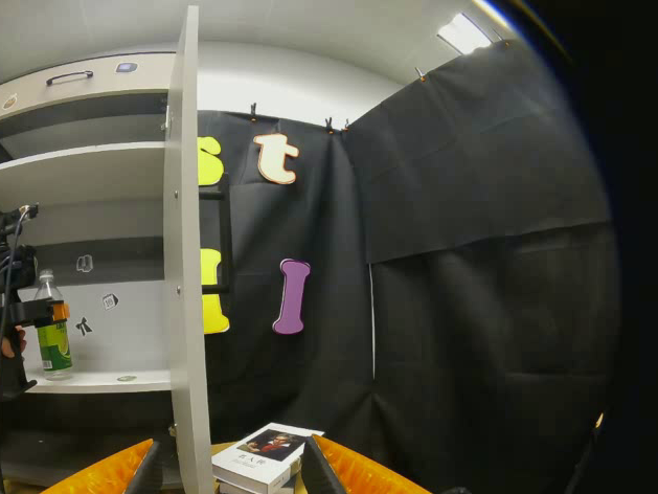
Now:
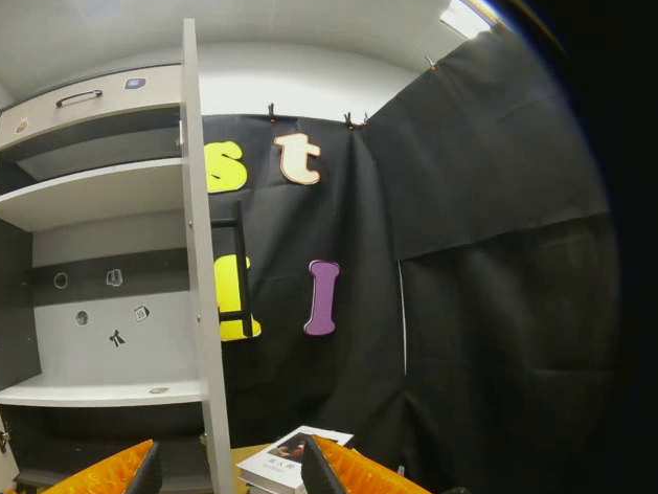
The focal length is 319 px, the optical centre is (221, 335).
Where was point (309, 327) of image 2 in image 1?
[277, 325]
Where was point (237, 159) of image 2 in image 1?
[216, 155]
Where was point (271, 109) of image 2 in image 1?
[253, 108]
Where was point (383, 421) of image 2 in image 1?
[352, 421]
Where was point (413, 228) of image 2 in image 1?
[387, 231]
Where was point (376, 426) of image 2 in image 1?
[345, 426]
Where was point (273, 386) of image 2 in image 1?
[240, 383]
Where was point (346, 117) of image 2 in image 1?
[327, 122]
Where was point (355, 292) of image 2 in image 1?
[324, 293]
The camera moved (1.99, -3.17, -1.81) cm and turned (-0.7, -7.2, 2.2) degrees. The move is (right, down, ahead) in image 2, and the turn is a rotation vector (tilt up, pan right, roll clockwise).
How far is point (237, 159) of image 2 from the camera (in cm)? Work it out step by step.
Match in image 1: (216, 155)
Lens distortion: too large to triangulate
Depth by eye ≈ 99.1 cm
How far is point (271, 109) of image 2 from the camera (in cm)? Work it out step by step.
Match in image 1: (253, 108)
Lens distortion: too large to triangulate
Depth by eye ≈ 97.6 cm
